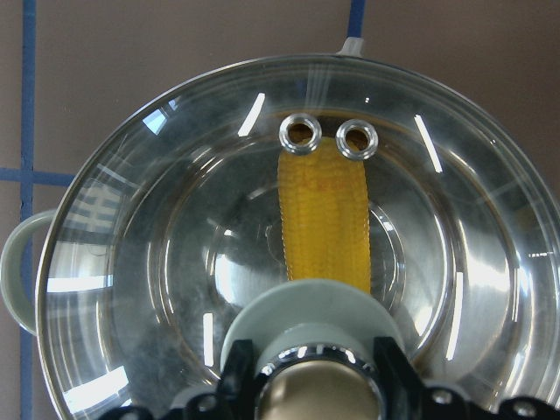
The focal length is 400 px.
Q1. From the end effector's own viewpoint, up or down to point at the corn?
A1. up

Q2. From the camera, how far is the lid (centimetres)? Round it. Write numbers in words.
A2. twenty-four centimetres

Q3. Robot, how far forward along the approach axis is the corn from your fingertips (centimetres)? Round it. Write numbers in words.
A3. six centimetres

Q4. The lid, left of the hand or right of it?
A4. left

